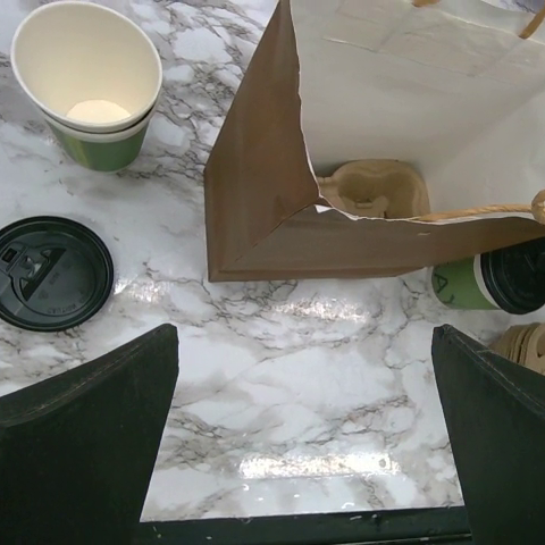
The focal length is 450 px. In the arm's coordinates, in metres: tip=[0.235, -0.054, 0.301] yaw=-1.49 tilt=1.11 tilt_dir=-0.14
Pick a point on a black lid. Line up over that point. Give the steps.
Black lid: pixel (44, 267)
Going straight down, the gripper lands at: (189, 352)
Gap right in the picture ≈ -0.120 m
Gap up in the picture ≈ 0.066 m
Picture right, in the arm's axes = (cos(yaw), sin(yaw)) = (cos(-1.49), sin(-1.49)) = (0.081, -0.997)
Picture up, in the arm's axes = (-sin(yaw), cos(yaw)) = (0.997, 0.081)
Move = gap right × picture right + gap up × picture up = -0.120 × (0.081, -0.997) + 0.066 × (0.997, 0.081) = (0.056, 0.125) m
Goal = tip + move = (0.235, -0.054) + (0.056, 0.125) = (0.291, 0.071) m
Length of the move = √(0.056² + 0.125²) = 0.137 m
Lined up before the move (within 0.02 m)? 0.137 ≥ 0.02, so no
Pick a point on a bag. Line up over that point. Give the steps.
Bag: pixel (501, 116)
Going straight down, the gripper lands at: (189, 352)
Gap right in the picture ≈ 0.204 m
Gap up in the picture ≈ 0.182 m
Picture right, in the arm's axes = (cos(yaw), sin(yaw)) = (cos(-1.49), sin(-1.49)) = (0.081, -0.997)
Picture up, in the arm's axes = (-sin(yaw), cos(yaw)) = (0.997, 0.081)
Move = gap right × picture right + gap up × picture up = 0.204 × (0.081, -0.997) + 0.182 × (0.997, 0.081) = (0.198, -0.189) m
Goal = tip + move = (0.235, -0.054) + (0.198, -0.189) = (0.433, -0.243) m
Length of the move = √(0.198² + (-0.189)²) = 0.274 m
Lined up before the move (within 0.02 m)? 0.274 ≥ 0.02, so no
